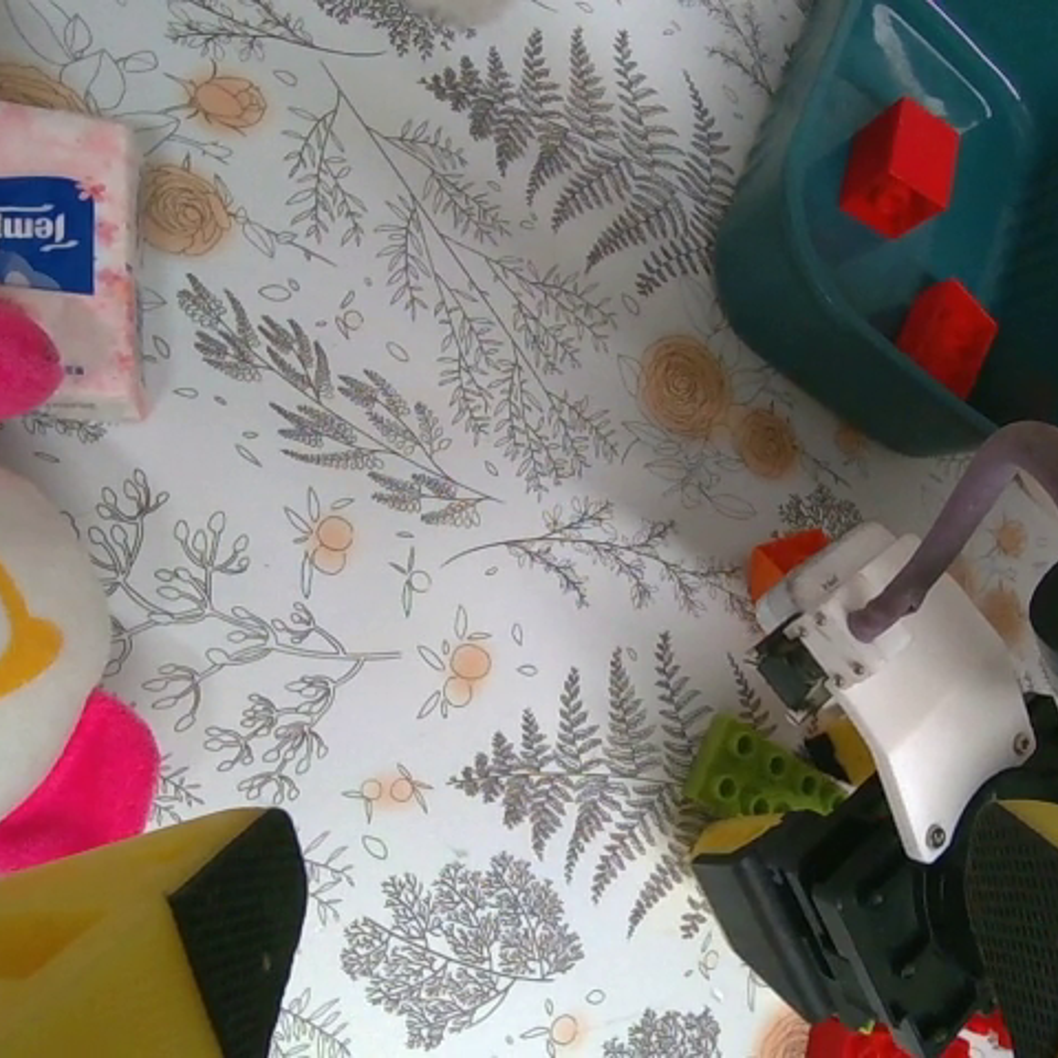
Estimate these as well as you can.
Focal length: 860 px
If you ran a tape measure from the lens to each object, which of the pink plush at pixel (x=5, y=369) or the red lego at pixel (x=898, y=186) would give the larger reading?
the red lego
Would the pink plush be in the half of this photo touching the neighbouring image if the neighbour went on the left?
yes
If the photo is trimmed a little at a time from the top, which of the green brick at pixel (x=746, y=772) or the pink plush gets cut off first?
the pink plush
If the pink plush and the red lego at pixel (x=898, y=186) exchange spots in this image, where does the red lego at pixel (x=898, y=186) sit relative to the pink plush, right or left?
left
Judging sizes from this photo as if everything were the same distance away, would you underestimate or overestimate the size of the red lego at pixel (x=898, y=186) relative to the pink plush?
underestimate
